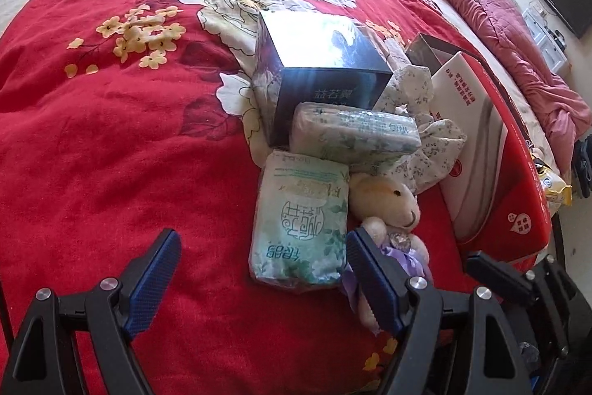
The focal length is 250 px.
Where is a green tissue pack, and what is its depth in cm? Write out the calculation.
Pixel: (300, 225)
Opposite edges: (254, 216), (347, 227)
Apparent span = sqrt((347 - 254)^2 + (227 - 216)^2) = 94 px
True span: about 5.2 cm
Distance = focal length * true span / apparent span = 250 * 5.2 / 94 = 13.8 cm
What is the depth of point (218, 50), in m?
0.205
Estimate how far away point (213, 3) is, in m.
0.235
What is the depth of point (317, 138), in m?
0.134
